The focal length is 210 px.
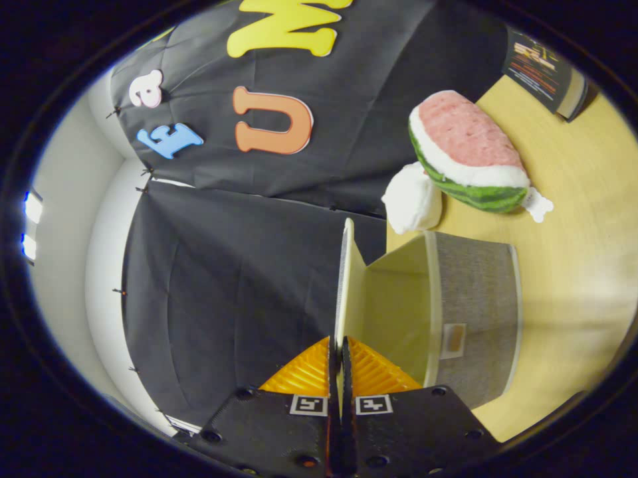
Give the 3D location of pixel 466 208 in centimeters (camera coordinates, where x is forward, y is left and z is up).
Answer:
(35.3, -29.3, 7.4)

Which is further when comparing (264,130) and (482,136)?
(264,130)

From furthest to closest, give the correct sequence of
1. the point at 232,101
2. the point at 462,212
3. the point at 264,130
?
the point at 264,130 → the point at 232,101 → the point at 462,212

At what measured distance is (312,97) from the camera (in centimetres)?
50.5

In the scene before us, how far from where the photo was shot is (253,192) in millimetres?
1079

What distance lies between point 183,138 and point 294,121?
1.921 feet

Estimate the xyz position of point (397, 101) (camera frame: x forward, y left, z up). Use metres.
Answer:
(0.444, -0.199, 0.445)

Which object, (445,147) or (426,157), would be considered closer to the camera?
(445,147)

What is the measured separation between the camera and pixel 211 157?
0.876 meters

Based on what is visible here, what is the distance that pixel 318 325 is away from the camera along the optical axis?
97.1 centimetres

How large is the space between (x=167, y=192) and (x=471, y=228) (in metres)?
1.521

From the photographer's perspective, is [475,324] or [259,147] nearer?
[475,324]

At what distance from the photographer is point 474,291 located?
0.169 m

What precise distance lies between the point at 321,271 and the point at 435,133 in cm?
86.1

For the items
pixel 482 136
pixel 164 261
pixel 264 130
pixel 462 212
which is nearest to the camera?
pixel 482 136

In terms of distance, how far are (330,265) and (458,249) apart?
2.785 ft

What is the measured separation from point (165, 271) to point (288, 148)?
102.8 cm

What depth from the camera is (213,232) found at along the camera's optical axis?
1059mm

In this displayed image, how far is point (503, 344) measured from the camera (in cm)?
14.6

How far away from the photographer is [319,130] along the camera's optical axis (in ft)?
2.087

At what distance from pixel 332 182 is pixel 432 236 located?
75.2cm

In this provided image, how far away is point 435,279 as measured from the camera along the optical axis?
0.552 feet

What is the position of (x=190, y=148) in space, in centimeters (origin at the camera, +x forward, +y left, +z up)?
(81.9, 65.3, 50.7)
